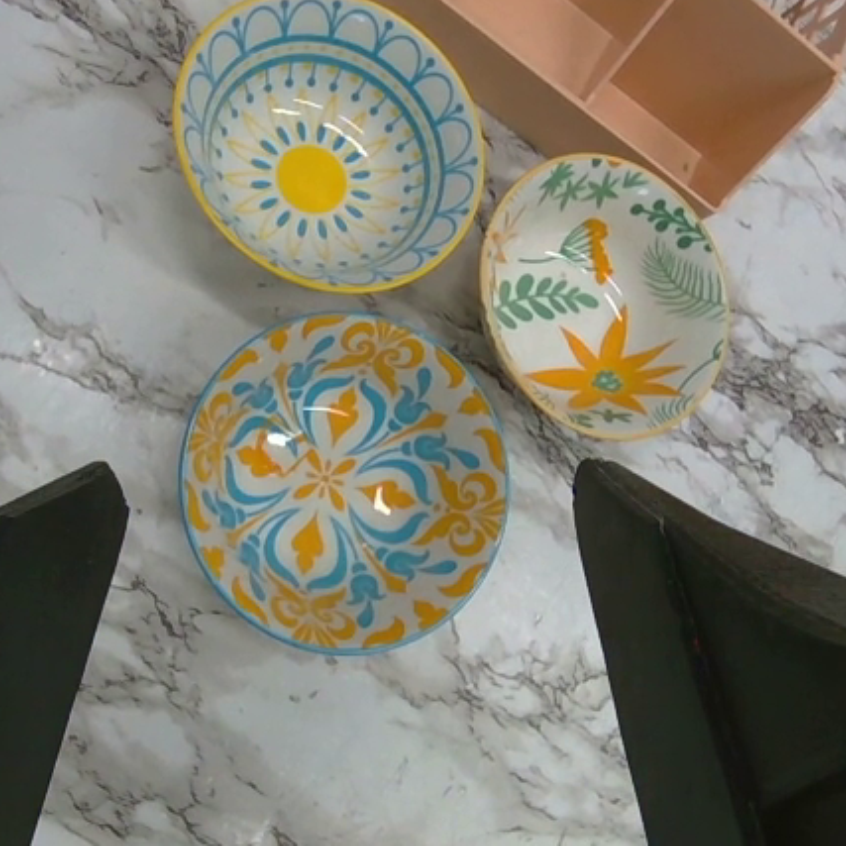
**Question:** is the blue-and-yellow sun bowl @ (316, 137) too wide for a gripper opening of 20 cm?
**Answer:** No.

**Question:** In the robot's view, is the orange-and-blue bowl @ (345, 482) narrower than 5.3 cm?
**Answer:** No.

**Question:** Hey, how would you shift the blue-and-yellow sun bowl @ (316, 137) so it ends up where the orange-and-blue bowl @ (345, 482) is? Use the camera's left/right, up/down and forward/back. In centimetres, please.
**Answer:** right 1.4, then down 14.7, then back 1.7

